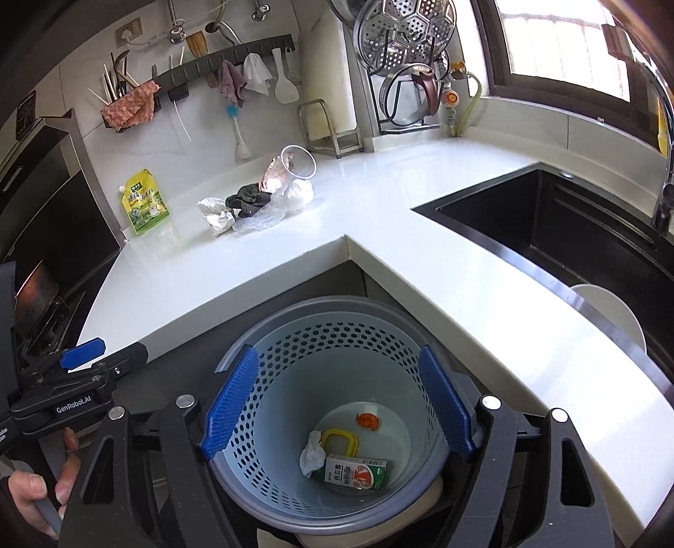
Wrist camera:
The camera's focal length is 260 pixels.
So how far away from us is pixel 442,448 in this picture? (in millimetres) No need to be exact. Answer: Roughly 166 millimetres
camera to pixel 473,328 distance pls
(in millimetres) No need to be exact. Answer: Roughly 170 millimetres
Give a pixel on a white crumpled tissue, and its distance along the optical axis in millimetres. Answer: 312,458, 353 millimetres
Point to a green carton. Answer: 355,474
Locate a grey perforated trash basket with one point. Answer: 269,333
